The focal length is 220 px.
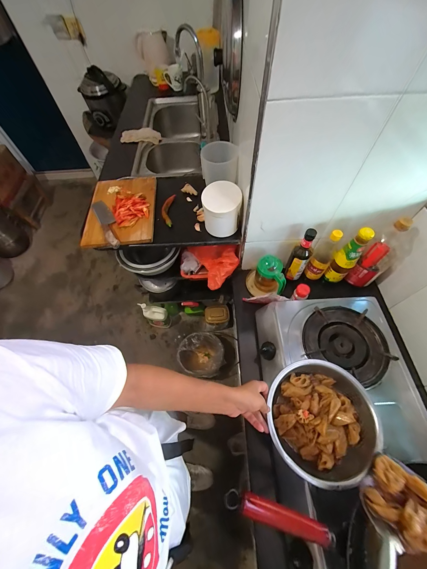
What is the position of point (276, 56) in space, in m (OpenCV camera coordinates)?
(0.105, -0.379, 0.373)

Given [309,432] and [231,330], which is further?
[231,330]

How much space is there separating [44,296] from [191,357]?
1101 millimetres

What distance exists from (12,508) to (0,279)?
5.990ft

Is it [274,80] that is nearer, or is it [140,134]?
[274,80]

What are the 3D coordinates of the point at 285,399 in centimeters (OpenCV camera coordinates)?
(18.0, 28.7, 56.0)

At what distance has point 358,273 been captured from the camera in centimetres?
77.1

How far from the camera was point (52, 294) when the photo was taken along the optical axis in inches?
61.05

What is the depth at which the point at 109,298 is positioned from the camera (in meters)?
1.521

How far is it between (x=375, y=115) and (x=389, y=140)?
0.073 metres

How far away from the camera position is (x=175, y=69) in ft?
3.948

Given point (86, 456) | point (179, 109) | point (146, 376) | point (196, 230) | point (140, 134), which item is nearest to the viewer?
point (86, 456)

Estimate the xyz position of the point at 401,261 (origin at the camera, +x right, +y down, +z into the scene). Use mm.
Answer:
(604, -74, 721)

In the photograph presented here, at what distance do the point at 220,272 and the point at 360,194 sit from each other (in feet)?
1.569

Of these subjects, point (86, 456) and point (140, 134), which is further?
point (140, 134)

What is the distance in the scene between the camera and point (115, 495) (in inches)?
8.34

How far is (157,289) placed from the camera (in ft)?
3.732

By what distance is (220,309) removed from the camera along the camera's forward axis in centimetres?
132.7

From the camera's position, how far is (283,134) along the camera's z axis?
1.619 ft

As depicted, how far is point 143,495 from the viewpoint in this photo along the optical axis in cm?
24.3

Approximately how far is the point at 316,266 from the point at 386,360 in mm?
329

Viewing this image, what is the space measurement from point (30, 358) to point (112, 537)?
175 millimetres

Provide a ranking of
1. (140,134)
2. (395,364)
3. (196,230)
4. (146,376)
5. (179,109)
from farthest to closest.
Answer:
(179,109) → (140,134) → (196,230) → (395,364) → (146,376)
